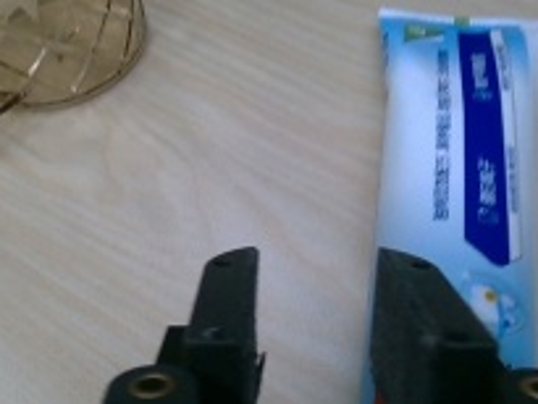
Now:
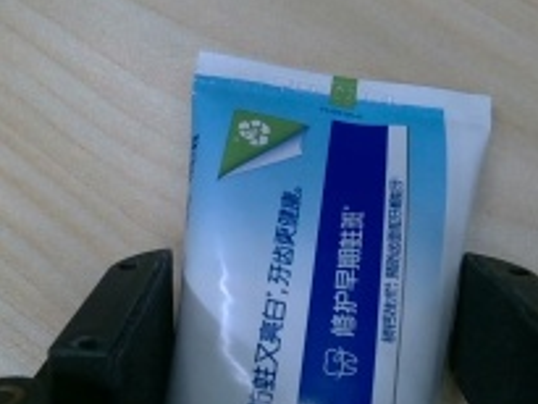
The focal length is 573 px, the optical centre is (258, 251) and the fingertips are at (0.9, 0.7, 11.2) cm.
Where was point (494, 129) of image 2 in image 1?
out of view
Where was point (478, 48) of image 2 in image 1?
[536, 7]
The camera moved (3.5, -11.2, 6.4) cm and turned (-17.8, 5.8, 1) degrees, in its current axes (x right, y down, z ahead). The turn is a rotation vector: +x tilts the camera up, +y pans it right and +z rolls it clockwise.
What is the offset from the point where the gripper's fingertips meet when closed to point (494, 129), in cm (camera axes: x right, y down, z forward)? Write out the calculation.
Match in image 1: out of view, so can't triangulate
Depth: about 11.8 cm
Right of the camera = (x - centre x) * depth / focal length = (494 - 258) * 11.8 / 573 = 4.9 cm
Down from the camera = (y - centre y) * depth / focal length = (129 - 251) * 11.8 / 573 = -2.5 cm
From the fingertips = (right, down, depth) - fingertips = (4.9, -2.5, 11.8) - (0.9, 0.7, 11.2) = (4.0, -3.2, 0.6) cm
Would closing now pinch that exact spot? no
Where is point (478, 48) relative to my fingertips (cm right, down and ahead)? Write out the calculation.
Match in image 1: (536, 7)
Lens distortion: small
Corrected for the turn = (536, 7) rotated by (17.8, -5.8, -1) degrees = (510, -230)
Shift in y = -230 - 48 = -278 px
Pixels from centre = -230 - 251 = -481 px
Depth = (focal length * move down - pixels from centre * move ahead) / shift = (573 * (-11.2) - (-481) * 6.4) / (-278) = (-6417.6 - (-3078.4)) / (-278) = -3339.2 / (-278) = 12.0 cm
Right of the camera = (x - centre x) * depth / focal length = (478 - 258) * 12.0 / 573 = 4.6 cm
Down from the camera = (y - centre y) * depth / focal length = (48 - 251) * 12.0 / 573 = -4.3 cm
From the fingertips = (right, down, depth) - fingertips = (4.6, -4.3, 12.0) - (0.9, 0.7, 11.2) = (3.7, -5.0, 0.8) cm
Would closing now pinch that exact spot? no
